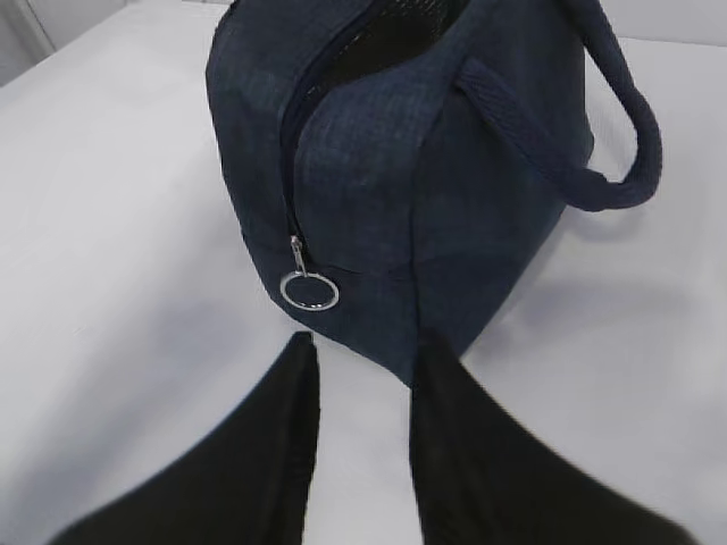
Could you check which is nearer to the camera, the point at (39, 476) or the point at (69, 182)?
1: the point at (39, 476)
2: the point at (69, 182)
1: the point at (39, 476)
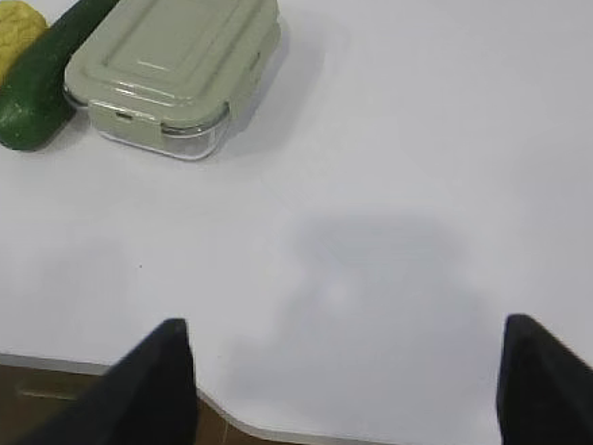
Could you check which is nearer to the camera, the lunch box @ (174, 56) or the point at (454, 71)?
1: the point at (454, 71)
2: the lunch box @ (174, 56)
2: the lunch box @ (174, 56)
